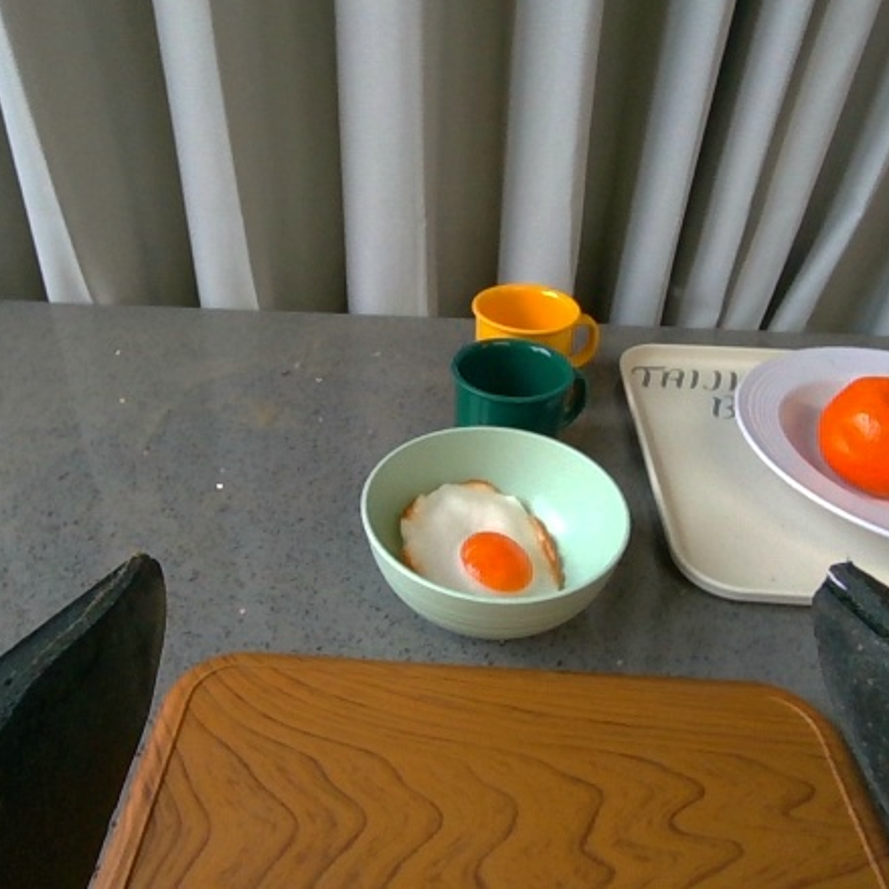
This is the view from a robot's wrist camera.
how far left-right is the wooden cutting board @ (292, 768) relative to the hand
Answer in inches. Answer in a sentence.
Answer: I need to move sideways to line up with the wooden cutting board @ (292, 768), and the move is 2.2 inches to the left.
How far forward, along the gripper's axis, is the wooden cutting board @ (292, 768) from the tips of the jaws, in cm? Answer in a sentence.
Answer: The axial distance from the jaws to the wooden cutting board @ (292, 768) is 13.2 centimeters.
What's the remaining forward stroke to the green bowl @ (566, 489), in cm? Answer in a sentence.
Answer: Looking down the gripper's axis, the fingertips are behind the green bowl @ (566, 489) by 28.4 centimeters.
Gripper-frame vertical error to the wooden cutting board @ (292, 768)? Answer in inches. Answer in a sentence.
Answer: In the gripper's own frame, the vertical correction needed to align with the wooden cutting board @ (292, 768) is 8.5 inches down.
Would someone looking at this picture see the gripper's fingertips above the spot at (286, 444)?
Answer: No.
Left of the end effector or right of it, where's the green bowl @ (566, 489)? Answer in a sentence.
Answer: Relative to the gripper, the green bowl @ (566, 489) is on the right.
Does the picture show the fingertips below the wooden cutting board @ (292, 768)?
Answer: No.
